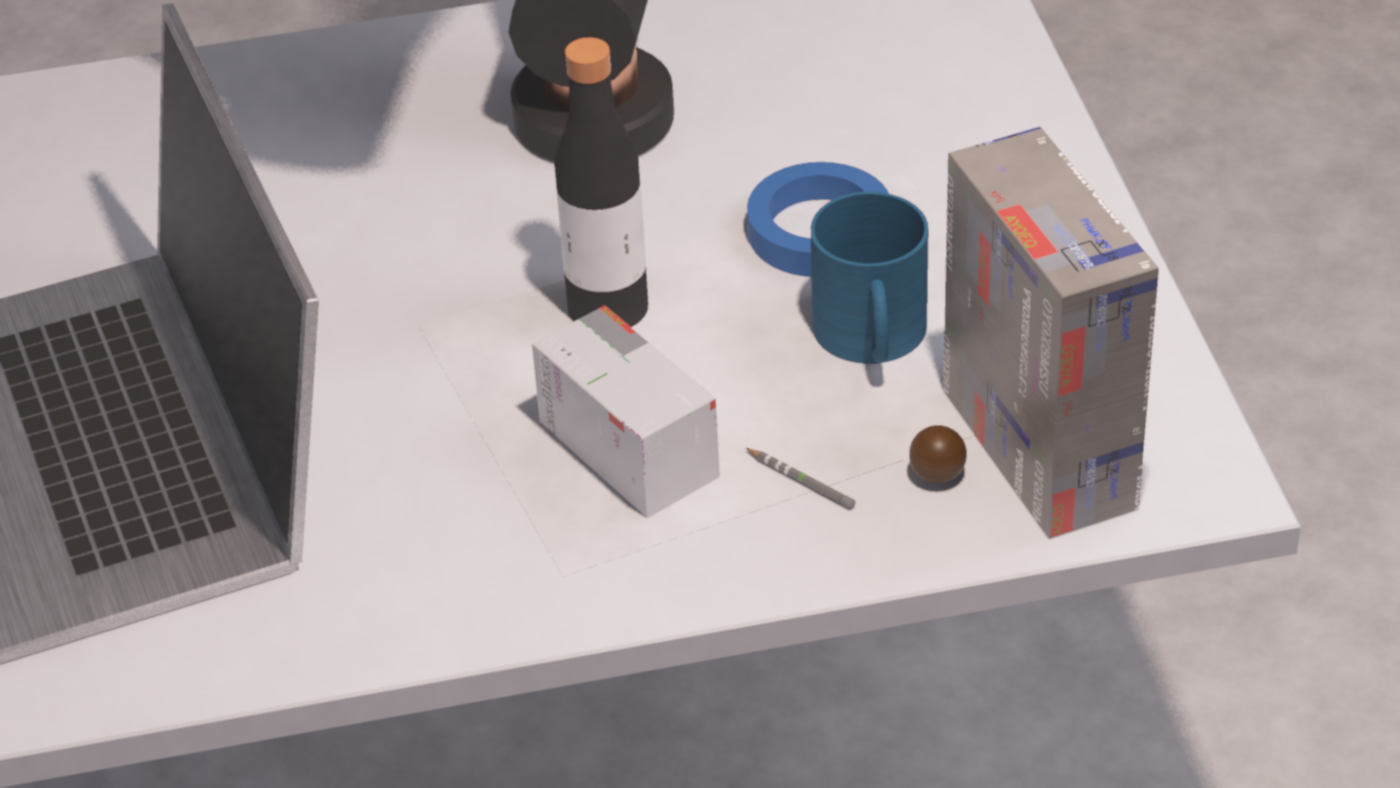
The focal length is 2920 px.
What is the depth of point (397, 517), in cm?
199.8
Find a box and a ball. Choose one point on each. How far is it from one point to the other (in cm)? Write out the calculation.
Box: pixel (626, 410), depth ≈ 195.8 cm
Ball: pixel (937, 454), depth ≈ 197.4 cm
Gap in the image plane ≈ 21.2 cm
Depth gap = 197.4 − 195.8 = 1.6 cm
Distance = √(gap in the image plane² + depth gap²) = √(21.2² + 1.6²) = 21.3 cm
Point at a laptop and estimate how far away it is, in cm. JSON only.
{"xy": [159, 399], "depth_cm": 207.8}
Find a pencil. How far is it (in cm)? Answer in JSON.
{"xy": [803, 478], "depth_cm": 200.1}
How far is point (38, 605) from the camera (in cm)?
193.3
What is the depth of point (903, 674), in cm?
272.8
